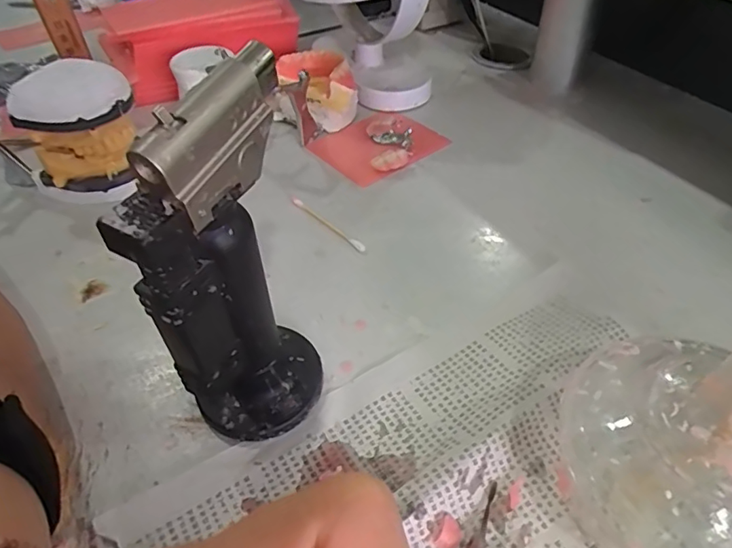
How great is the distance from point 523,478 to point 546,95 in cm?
38.2

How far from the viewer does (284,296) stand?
30.0cm

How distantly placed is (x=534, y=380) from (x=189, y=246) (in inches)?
6.72

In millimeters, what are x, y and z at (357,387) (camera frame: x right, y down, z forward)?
(-4, 56, 254)

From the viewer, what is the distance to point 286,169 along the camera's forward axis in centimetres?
39.2

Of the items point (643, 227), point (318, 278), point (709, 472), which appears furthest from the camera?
point (643, 227)

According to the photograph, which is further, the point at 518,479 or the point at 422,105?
the point at 422,105

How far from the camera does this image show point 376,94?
1.484ft

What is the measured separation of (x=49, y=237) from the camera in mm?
339

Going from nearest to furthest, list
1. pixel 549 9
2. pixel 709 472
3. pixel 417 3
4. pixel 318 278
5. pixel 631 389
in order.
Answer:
pixel 709 472 → pixel 631 389 → pixel 318 278 → pixel 417 3 → pixel 549 9

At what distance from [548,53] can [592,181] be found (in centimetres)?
16.2

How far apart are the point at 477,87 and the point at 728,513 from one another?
42.6cm

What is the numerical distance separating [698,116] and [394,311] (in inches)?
13.72

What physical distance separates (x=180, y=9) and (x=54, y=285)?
0.248 metres

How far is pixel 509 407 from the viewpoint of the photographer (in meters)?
0.234

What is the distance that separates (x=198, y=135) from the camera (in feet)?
0.491

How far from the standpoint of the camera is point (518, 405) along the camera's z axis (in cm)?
23.4

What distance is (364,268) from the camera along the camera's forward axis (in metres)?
0.312

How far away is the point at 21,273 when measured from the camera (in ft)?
1.028

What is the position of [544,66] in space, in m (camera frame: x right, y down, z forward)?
(0.166, -0.193, 0.479)

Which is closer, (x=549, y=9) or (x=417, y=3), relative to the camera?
(x=417, y=3)

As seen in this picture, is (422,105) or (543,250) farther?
(422,105)

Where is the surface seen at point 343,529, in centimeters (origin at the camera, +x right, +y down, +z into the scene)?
(-0.3, 3.8, 7.7)
